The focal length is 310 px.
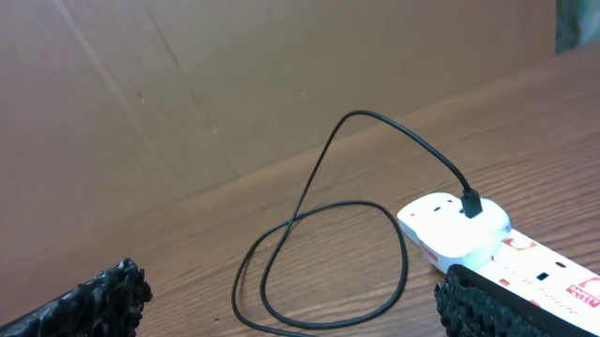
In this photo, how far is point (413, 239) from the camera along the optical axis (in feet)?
1.028

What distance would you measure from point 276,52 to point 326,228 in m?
0.341

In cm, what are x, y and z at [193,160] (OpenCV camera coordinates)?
(-22.0, -1.5, 64.5)

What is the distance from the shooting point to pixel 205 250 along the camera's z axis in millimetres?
465

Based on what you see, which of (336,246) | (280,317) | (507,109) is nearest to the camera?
(280,317)

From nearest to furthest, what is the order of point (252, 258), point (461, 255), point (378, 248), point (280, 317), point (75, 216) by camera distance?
1. point (461, 255)
2. point (280, 317)
3. point (378, 248)
4. point (252, 258)
5. point (75, 216)

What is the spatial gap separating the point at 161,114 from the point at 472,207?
564 millimetres

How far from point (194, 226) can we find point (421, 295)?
40.3 centimetres

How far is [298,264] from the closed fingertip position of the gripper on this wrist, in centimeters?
27.8

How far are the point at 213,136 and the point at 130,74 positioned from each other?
0.188 meters

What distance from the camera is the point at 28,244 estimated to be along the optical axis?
730 mm

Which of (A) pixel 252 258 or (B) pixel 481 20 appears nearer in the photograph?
(A) pixel 252 258

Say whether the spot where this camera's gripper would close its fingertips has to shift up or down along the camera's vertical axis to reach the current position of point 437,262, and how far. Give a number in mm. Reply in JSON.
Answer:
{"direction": "down", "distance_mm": 44}

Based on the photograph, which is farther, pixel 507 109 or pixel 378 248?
pixel 507 109

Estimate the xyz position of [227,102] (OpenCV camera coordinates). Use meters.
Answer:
(-0.137, -0.127, 0.595)

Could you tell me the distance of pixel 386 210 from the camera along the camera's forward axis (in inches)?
14.98

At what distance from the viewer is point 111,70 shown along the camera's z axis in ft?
1.857

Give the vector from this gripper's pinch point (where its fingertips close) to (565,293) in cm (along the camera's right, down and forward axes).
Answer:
(18.0, 5.0, 10.7)

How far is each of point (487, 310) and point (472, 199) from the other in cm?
18.9

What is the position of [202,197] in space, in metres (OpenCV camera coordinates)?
(-0.198, 0.062, 0.639)

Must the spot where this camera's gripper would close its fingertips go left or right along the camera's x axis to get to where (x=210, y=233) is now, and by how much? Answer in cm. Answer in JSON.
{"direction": "left", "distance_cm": 14.3}

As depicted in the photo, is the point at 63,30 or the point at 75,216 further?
the point at 75,216

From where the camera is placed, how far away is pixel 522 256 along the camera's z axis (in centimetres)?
23.5

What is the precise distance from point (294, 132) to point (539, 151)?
39.7 centimetres

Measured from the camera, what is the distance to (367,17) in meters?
0.535

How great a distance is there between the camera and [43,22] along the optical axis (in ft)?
1.740

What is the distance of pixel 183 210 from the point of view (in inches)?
24.51
